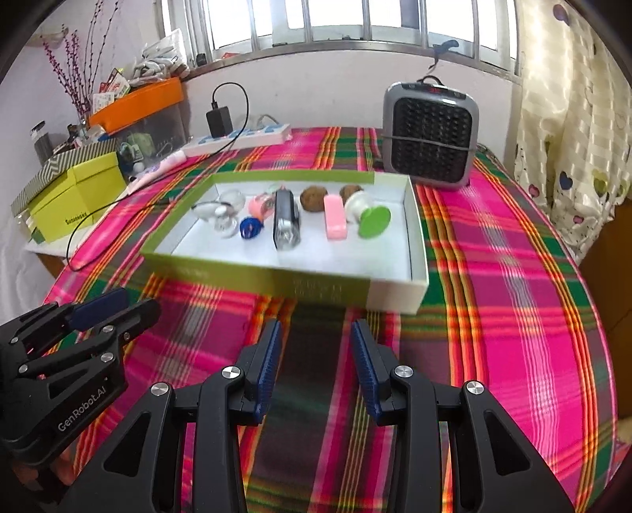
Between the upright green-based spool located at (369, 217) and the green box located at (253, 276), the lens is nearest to the green box.
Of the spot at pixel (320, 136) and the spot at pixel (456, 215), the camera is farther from the spot at pixel (320, 136).
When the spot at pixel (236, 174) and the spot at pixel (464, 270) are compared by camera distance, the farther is the spot at pixel (236, 174).
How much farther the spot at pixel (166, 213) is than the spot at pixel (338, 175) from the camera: 0.050 m.
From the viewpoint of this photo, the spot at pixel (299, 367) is 0.145 m away.
